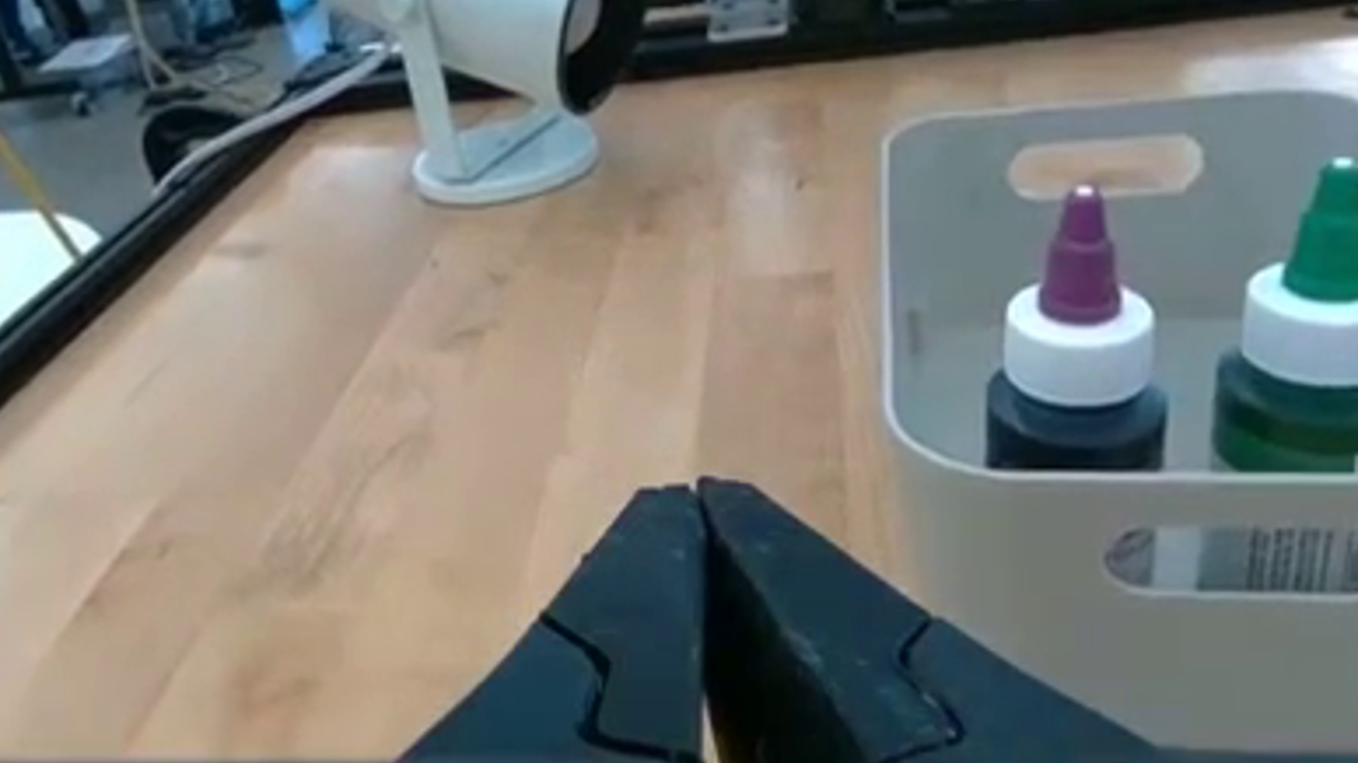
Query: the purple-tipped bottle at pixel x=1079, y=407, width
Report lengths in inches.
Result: 1.1
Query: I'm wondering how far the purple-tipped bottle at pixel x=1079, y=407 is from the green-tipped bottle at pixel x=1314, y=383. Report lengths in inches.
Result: 1.7
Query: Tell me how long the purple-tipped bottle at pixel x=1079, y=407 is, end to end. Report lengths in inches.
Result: 2.2
